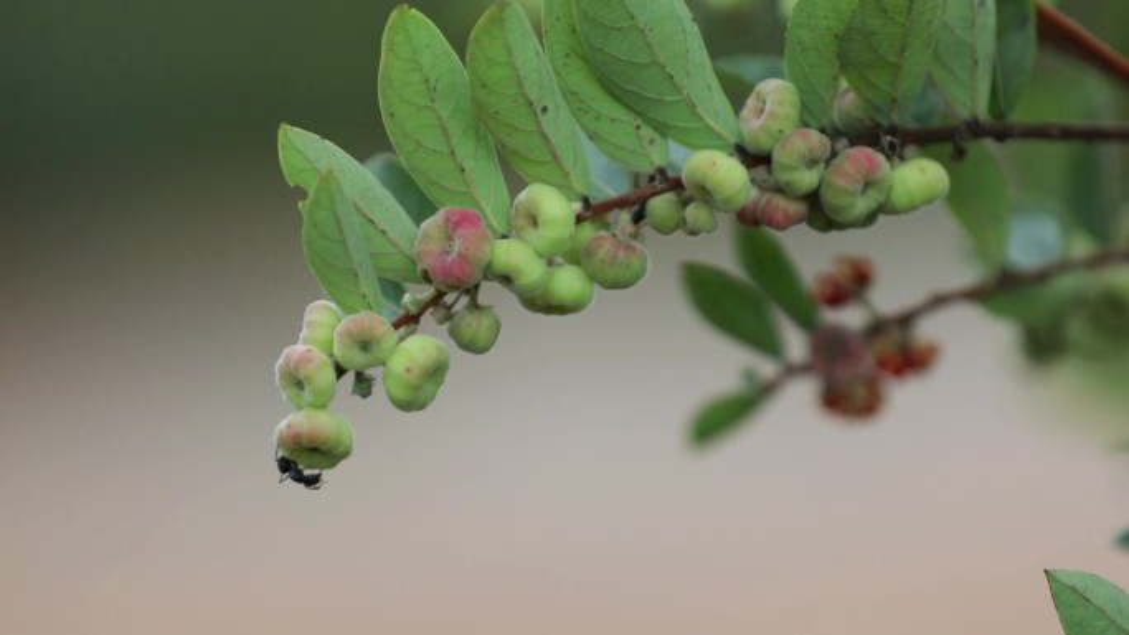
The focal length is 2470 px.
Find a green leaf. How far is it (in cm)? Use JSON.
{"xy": [438, 119], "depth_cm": 29.4}
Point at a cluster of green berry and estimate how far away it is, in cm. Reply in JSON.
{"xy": [459, 269], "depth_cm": 28.4}
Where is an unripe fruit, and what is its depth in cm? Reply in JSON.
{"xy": [453, 249], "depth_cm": 28.6}
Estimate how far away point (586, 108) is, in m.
0.305
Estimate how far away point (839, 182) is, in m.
0.297
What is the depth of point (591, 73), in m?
0.302
